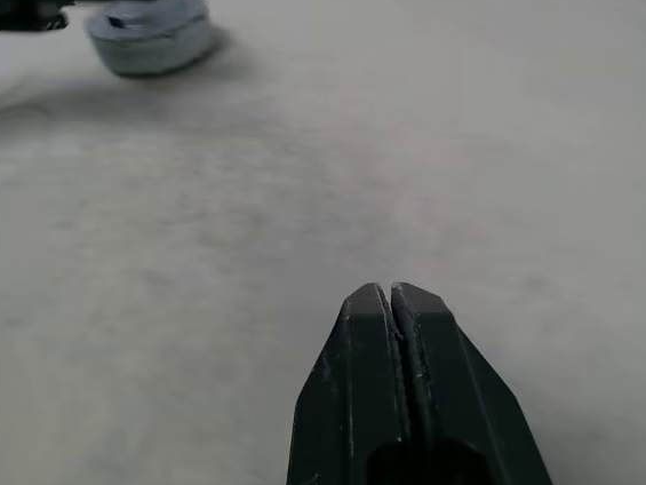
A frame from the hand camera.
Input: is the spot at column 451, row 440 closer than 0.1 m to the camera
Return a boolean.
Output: true
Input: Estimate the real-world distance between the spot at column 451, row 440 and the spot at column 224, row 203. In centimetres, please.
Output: 19 cm
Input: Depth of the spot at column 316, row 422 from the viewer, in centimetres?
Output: 6 cm
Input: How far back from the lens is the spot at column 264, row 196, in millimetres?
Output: 232 mm
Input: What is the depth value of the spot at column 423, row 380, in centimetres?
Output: 6 cm
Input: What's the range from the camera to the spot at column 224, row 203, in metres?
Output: 0.23 m
